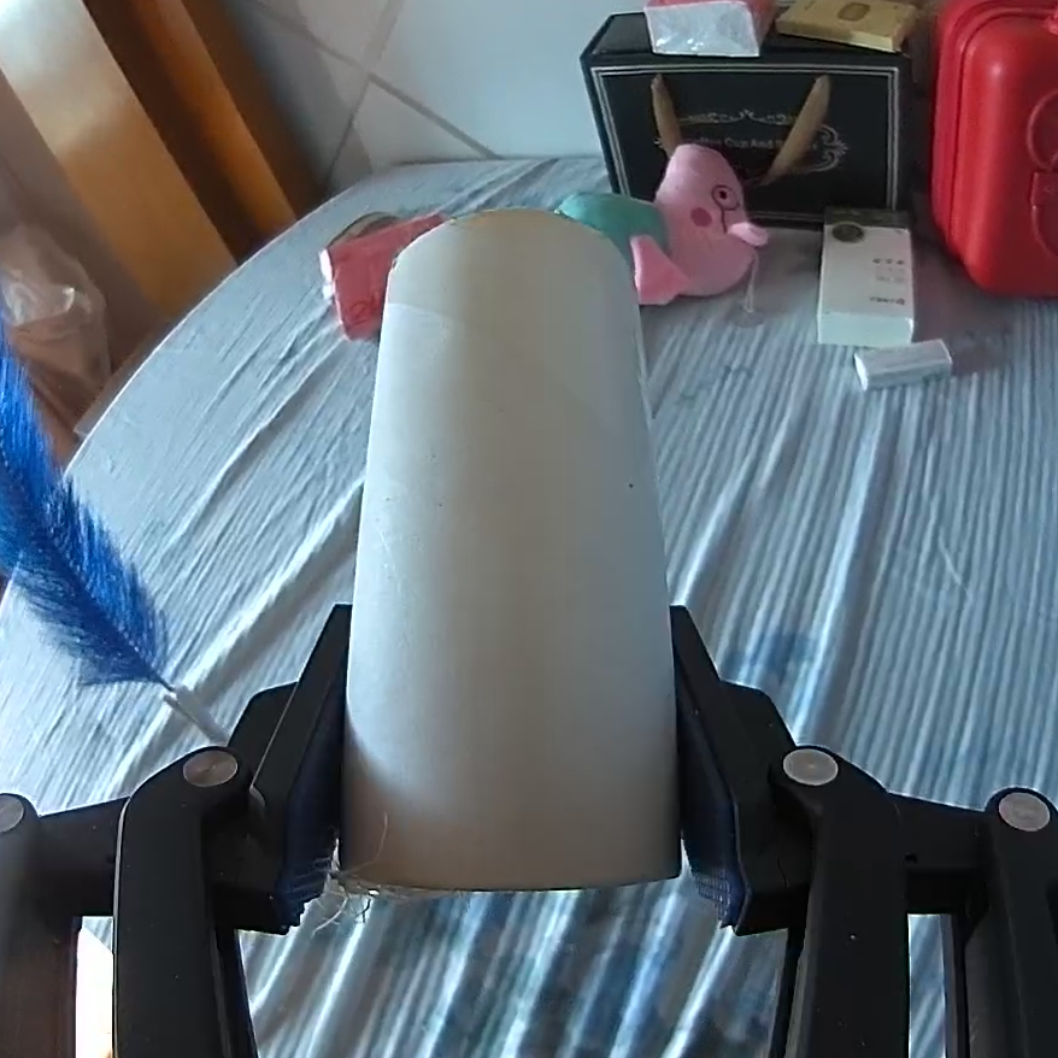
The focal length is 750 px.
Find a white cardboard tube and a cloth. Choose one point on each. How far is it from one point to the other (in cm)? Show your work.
White cardboard tube: at (509, 692), depth: about 8.1 cm
Cloth: at (950, 572), depth: about 39.8 cm
Difference in the image plane: about 27.8 cm
Depth difference = 39.8 - 8.1 = 31.7 cm
Straight-line distance = sqrt(difference in the image plane^2 + depth difference^2) = sqrt(27.8^2 + 31.7^2) = 42.2 cm
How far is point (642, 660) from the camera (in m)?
0.089
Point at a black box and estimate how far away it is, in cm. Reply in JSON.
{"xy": [736, 105], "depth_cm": 55.7}
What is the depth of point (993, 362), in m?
0.480
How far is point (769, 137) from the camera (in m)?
0.569
